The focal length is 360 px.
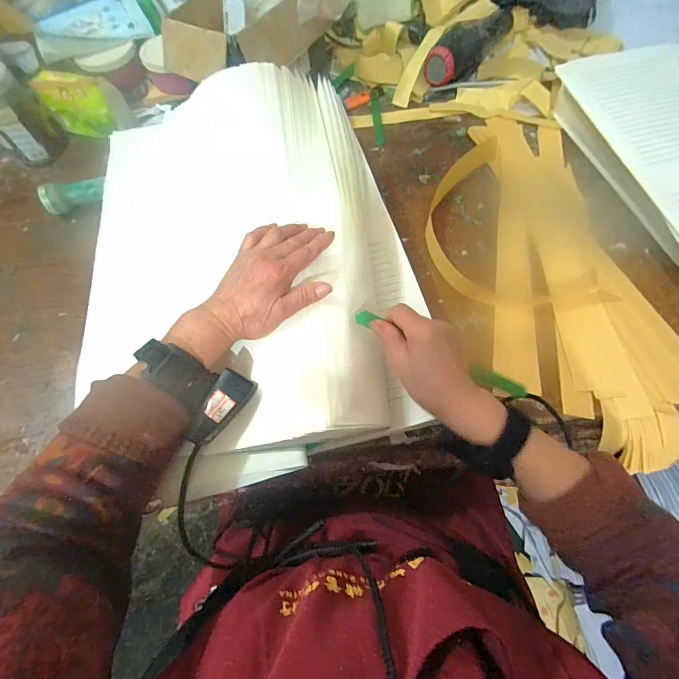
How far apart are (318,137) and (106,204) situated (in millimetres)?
297

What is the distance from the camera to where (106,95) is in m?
0.617

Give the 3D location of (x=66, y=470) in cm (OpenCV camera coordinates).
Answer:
(-18.7, 9.0, 24.3)

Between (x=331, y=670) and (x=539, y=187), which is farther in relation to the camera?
(x=539, y=187)

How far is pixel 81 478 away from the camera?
0.245m

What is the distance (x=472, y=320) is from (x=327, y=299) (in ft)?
0.796

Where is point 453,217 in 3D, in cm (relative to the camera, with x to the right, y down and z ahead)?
(18.3, -19.5, 56.9)

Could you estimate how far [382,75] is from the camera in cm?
68.3

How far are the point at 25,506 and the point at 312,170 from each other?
42.4 centimetres

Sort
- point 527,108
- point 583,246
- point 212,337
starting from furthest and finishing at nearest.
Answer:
point 527,108, point 583,246, point 212,337

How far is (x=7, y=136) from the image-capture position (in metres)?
0.602

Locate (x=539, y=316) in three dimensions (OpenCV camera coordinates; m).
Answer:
(0.275, -0.032, 0.488)

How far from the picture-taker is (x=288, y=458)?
32.8 centimetres

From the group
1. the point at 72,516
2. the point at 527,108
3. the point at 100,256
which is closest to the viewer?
the point at 72,516

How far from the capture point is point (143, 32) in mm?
688

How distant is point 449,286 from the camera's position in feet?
1.679

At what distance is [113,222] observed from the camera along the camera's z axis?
1.519 feet

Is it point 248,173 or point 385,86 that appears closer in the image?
point 248,173

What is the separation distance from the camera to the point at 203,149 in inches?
19.38

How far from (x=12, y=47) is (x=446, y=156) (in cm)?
81.7

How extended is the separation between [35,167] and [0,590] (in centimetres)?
73.8

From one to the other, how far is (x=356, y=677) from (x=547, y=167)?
72.2 centimetres

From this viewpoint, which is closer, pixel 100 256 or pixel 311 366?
pixel 311 366
